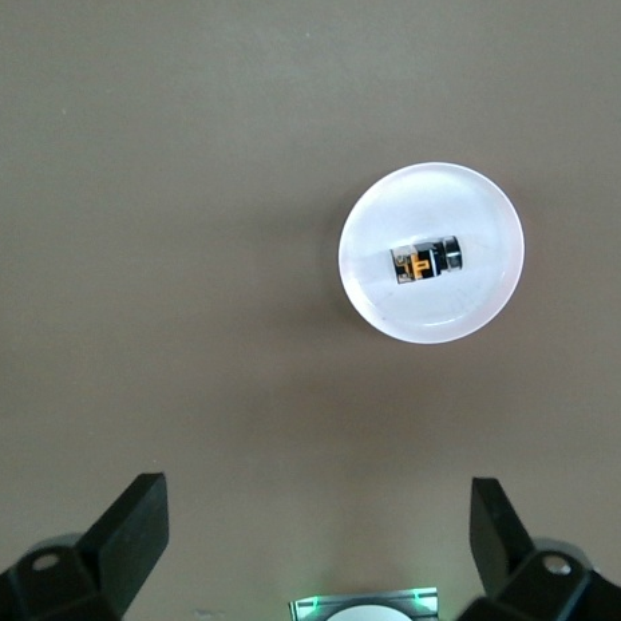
left or right from the jaws to the white plate near (432, 200): Right
TCP to the white plate near (432, 200) along tool axis: 36 centimeters
required vertical gripper shift to the white plate near (432, 200), wrist frame: Up 12 centimeters
